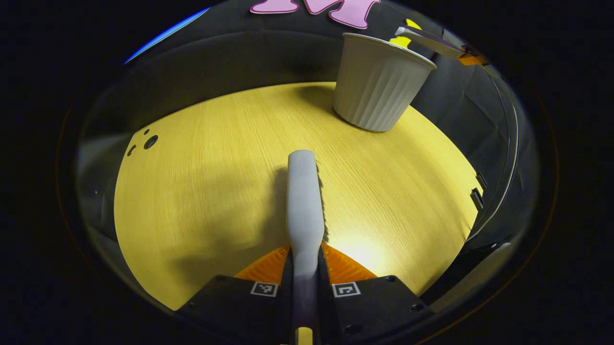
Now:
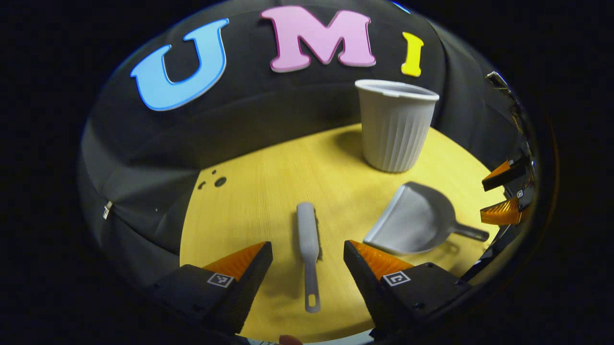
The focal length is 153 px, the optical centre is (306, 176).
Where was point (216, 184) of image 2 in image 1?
[145, 146]
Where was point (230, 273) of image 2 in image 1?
on the gripper
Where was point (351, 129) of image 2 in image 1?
[319, 85]
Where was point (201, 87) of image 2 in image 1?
out of view
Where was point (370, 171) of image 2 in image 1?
[343, 126]
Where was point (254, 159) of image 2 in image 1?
[196, 112]
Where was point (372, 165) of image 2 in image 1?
[346, 120]
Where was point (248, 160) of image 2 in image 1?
[189, 114]
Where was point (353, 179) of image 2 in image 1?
[323, 135]
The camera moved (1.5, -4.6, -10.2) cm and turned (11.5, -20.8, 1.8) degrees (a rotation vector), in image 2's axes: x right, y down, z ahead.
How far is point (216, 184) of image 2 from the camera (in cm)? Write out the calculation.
Match in image 1: (145, 146)
Lens distortion: too large to triangulate
Depth ~ 45.0 cm
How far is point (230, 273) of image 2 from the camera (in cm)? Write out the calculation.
Match in image 1: it moves with the camera, so can't triangulate
Depth ~ 7.7 cm
